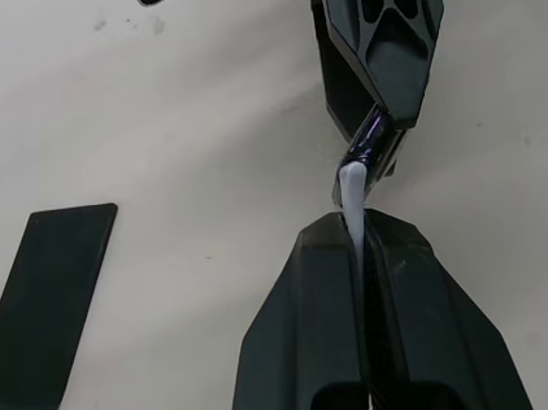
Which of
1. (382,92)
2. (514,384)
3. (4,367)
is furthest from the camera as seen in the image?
(4,367)

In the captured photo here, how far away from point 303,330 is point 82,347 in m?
0.194

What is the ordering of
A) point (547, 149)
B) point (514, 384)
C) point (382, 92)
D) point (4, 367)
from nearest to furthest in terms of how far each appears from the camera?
point (514, 384) → point (382, 92) → point (547, 149) → point (4, 367)

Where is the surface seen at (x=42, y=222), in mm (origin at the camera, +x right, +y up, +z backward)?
(-122, -9, -279)

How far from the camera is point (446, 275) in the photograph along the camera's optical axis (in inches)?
2.82

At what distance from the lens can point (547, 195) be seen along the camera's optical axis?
18.1 centimetres

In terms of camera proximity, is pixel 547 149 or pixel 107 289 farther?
pixel 107 289

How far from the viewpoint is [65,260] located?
25.8cm

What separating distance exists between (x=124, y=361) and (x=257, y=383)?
175 mm

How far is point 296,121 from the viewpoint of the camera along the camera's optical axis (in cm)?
24.6

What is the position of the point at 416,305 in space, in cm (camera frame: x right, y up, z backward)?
(1.9, -1.3, -6.7)

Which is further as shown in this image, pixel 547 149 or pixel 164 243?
pixel 164 243

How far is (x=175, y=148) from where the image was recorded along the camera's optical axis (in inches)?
10.63

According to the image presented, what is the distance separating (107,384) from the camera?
0.218 metres

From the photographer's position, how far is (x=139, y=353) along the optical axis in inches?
8.63

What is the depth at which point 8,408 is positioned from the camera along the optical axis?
0.743 feet

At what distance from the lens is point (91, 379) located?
22.2 centimetres

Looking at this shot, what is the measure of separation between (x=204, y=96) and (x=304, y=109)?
0.064 metres

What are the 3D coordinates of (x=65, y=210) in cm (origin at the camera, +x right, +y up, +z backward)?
(-10.9, -0.3, -27.6)

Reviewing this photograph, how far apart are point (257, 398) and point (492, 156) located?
0.168 meters

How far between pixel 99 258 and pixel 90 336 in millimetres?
37

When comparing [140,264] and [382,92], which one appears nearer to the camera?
[382,92]

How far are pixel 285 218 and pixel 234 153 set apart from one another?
49 mm
